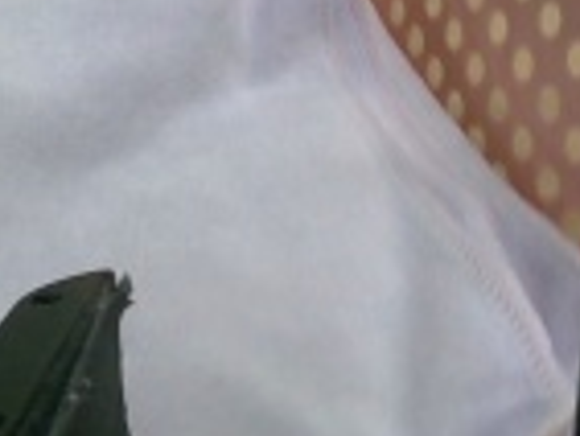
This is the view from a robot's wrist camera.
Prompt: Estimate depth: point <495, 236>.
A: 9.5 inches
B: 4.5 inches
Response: A

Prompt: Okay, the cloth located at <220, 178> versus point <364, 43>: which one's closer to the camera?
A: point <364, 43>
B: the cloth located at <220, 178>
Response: B

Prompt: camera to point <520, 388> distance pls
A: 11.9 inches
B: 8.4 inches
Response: B

